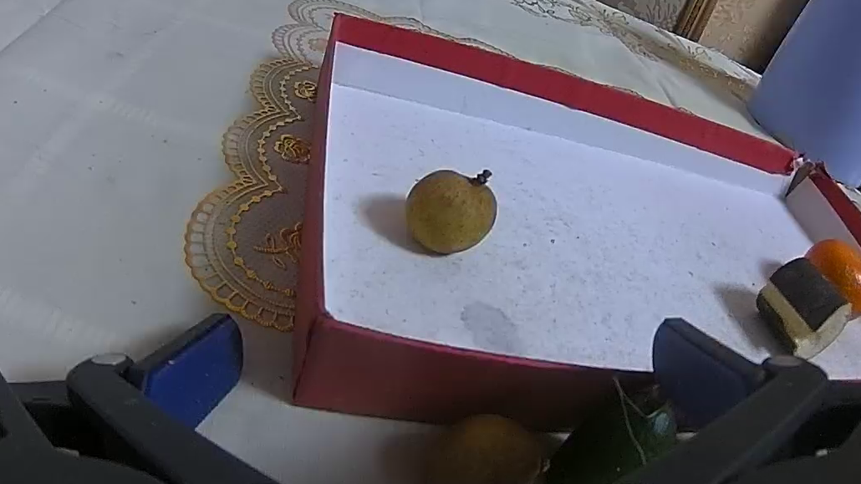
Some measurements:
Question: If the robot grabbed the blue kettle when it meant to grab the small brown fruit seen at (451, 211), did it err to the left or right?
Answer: Right

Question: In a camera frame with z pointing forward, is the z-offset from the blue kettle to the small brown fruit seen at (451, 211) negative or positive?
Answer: Negative

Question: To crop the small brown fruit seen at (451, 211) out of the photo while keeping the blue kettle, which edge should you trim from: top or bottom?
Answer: Bottom

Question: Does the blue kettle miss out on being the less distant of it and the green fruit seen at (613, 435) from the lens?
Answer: Yes

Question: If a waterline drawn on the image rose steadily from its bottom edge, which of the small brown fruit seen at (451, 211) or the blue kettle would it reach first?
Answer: The small brown fruit

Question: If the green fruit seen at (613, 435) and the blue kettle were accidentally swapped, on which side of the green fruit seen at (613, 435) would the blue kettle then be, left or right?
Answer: Left

